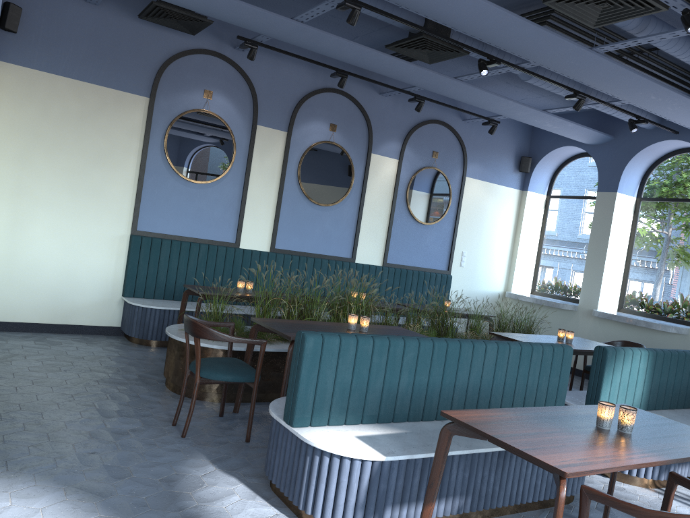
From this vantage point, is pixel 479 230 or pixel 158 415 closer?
pixel 158 415

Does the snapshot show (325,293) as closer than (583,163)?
Yes

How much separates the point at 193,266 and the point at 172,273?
257mm

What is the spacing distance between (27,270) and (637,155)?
7.79m

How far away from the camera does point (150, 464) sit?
3.48m

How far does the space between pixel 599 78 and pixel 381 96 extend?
3145 mm

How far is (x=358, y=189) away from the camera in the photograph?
8209mm

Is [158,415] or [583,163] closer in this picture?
[158,415]

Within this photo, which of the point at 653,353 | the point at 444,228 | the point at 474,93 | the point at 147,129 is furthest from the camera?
the point at 444,228

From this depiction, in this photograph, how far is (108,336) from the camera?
6.63m

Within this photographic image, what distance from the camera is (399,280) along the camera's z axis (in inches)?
341

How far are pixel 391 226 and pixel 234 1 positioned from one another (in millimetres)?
3995

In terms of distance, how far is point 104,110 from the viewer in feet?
21.0

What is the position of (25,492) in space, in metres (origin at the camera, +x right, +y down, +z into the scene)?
(-1.57, 1.15, 2.95)

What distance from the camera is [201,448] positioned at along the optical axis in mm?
3838

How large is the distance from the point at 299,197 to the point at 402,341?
180 inches

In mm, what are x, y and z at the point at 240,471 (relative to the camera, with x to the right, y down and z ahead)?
(-623, 1269, 3577)

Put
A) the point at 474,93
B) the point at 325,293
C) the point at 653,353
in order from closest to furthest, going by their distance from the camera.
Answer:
the point at 653,353
the point at 474,93
the point at 325,293

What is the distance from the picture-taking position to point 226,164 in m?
7.18

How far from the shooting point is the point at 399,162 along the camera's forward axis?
27.9 ft

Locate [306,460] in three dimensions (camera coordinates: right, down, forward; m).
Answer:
(-0.19, 1.02, 3.02)

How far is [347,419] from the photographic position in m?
3.29

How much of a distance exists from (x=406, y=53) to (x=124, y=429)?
4482 mm
